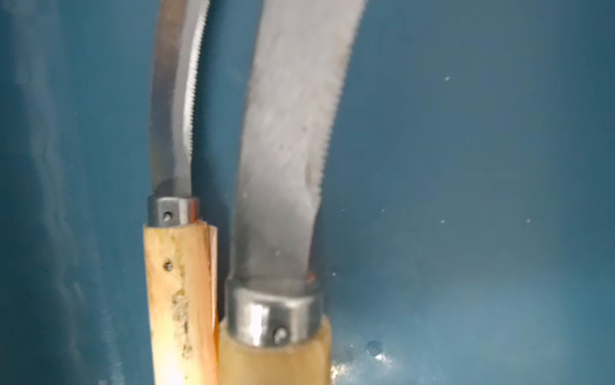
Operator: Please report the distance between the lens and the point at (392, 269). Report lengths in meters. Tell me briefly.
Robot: The point at (392, 269) appears at a camera distance of 0.141 m.
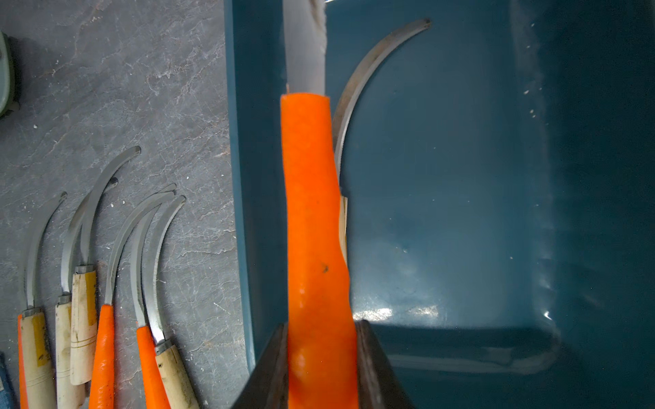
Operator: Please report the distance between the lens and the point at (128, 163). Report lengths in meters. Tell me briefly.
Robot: The point at (128, 163) appears at a camera distance of 0.287 m.
